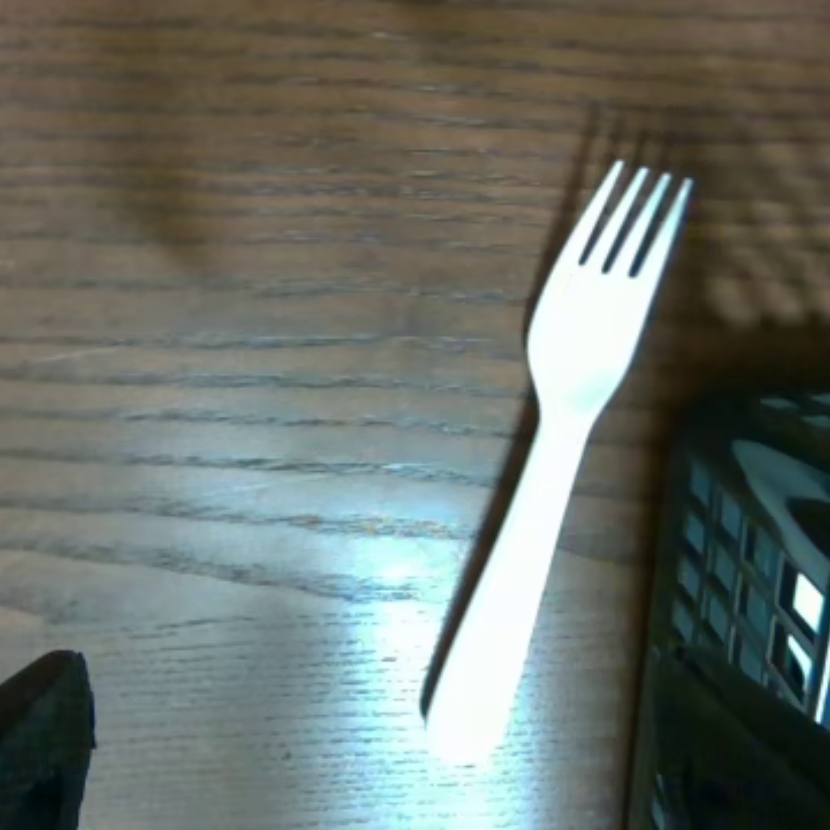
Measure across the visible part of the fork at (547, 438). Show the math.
Real size ≈ 16.6 cm
Edge pixels: (439, 755), (641, 169)
Size in the image = √((641 − 439)² + (755 − 169)²) = 620 px
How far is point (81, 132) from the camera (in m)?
0.151
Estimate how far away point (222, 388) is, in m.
0.173
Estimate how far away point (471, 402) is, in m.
0.180
